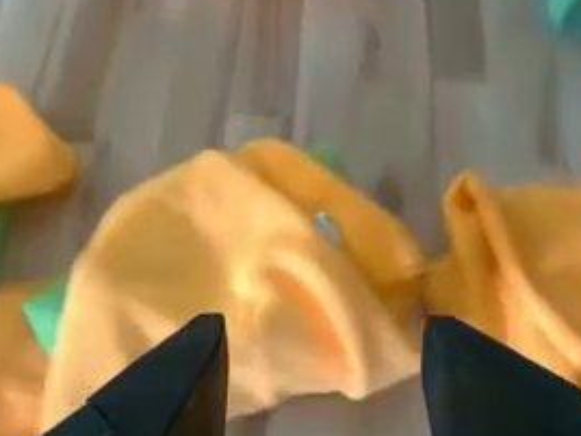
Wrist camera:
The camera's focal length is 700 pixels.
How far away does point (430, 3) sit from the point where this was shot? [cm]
52.9 centimetres.
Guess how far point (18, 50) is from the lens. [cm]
49.6 centimetres.
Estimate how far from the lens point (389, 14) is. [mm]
522 millimetres.
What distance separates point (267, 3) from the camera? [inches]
20.6 inches.
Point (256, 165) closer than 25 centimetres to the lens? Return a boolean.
False
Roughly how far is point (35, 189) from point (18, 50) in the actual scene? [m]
0.138 metres.
